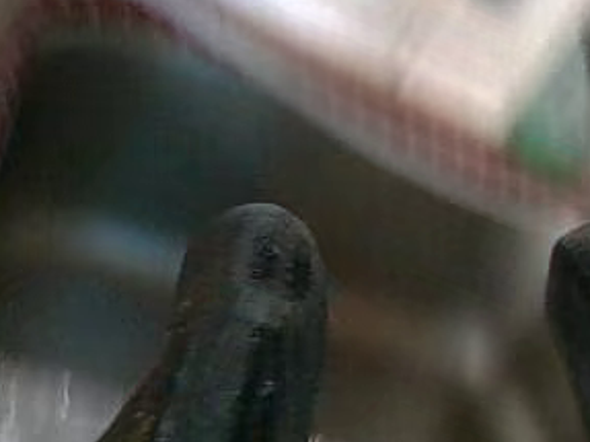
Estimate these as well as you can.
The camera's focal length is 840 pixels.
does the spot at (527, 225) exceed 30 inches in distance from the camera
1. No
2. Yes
1. No
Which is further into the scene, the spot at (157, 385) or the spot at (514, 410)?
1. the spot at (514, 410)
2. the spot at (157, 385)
1. the spot at (514, 410)
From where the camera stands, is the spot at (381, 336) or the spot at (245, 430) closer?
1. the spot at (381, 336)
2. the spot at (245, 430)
2. the spot at (245, 430)
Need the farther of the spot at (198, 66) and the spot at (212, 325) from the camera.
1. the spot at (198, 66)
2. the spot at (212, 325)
1. the spot at (198, 66)
